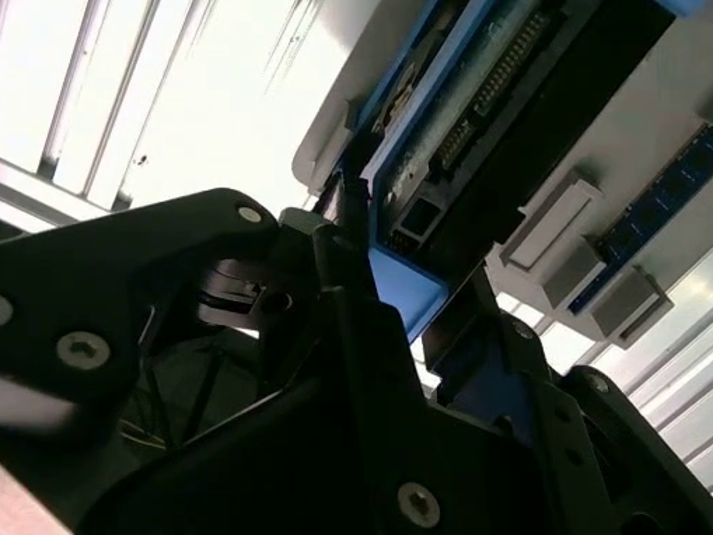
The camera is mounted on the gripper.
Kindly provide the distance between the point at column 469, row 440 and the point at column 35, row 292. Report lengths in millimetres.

It's about 65 millimetres.

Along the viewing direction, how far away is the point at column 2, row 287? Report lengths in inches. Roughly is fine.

Maybe 3 inches.

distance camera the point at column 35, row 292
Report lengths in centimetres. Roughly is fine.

Close to 7 centimetres.

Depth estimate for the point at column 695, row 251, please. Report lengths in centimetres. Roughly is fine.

It's 29 centimetres away.

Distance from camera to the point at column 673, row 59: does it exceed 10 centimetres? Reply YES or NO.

YES

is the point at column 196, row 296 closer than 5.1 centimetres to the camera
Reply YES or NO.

NO

